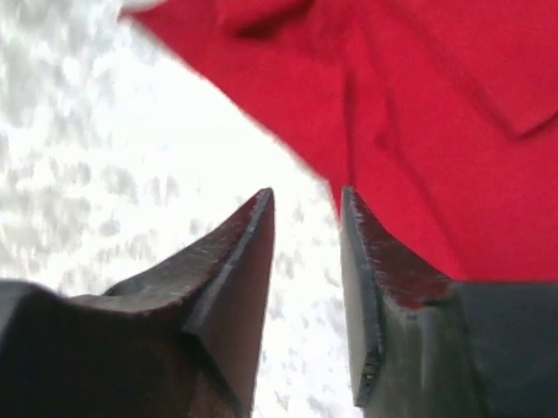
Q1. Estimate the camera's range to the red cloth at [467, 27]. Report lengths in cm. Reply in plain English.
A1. The depth of the red cloth at [467, 27] is 33.2 cm.

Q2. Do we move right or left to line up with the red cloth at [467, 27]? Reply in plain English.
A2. To bring the tool in line with the red cloth at [467, 27], nudge it right.

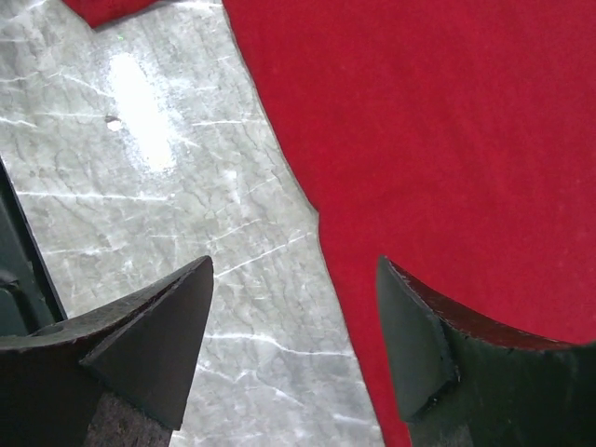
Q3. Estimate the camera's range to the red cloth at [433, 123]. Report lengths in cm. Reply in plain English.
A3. The depth of the red cloth at [433, 123] is 24.6 cm.

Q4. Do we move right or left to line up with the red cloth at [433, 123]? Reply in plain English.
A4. To bring the tool in line with the red cloth at [433, 123], nudge it right.

